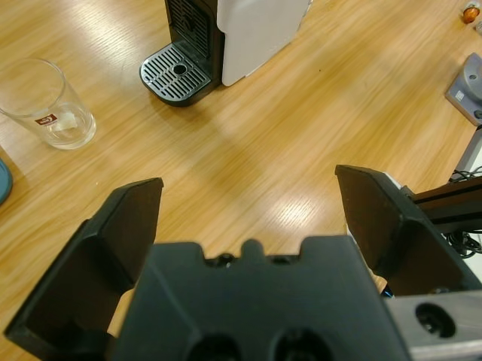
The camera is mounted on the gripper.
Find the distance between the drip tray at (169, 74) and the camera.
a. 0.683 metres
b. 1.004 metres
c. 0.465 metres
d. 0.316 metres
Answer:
d
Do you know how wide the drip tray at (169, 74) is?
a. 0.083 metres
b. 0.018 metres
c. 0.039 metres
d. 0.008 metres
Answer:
a
